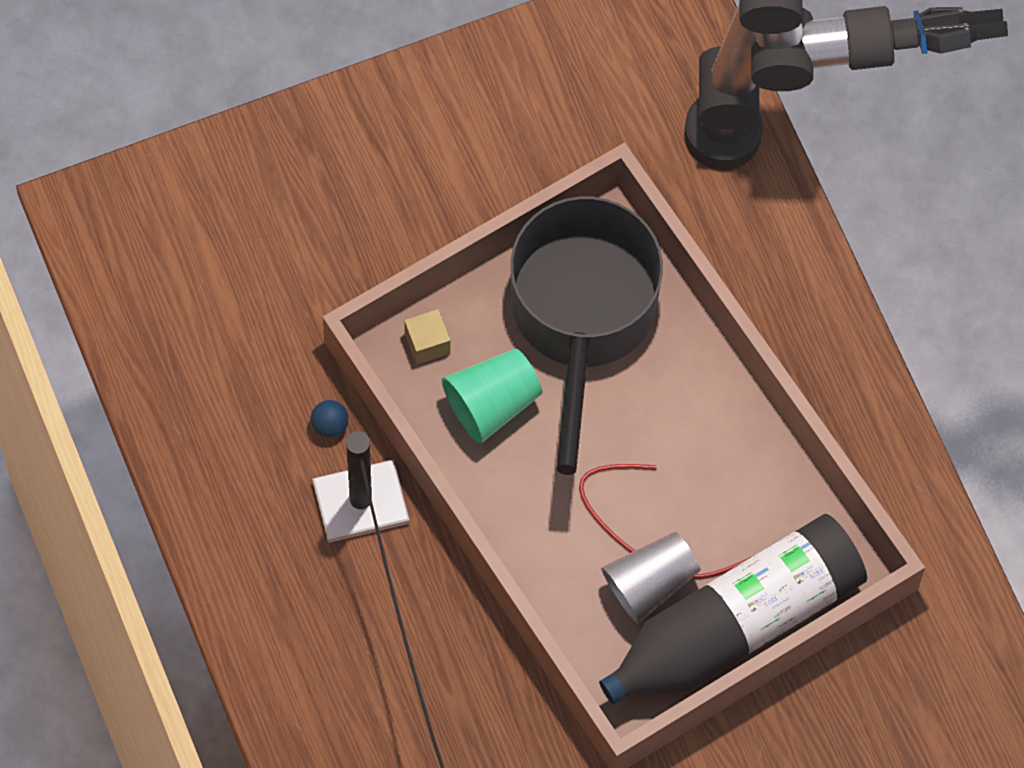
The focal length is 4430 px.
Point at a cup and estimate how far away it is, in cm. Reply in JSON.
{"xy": [491, 393], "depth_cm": 488.3}
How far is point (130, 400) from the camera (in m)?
4.961
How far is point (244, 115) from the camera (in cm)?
509.3
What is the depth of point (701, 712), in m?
4.793
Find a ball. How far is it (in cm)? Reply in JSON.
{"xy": [329, 419], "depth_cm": 491.2}
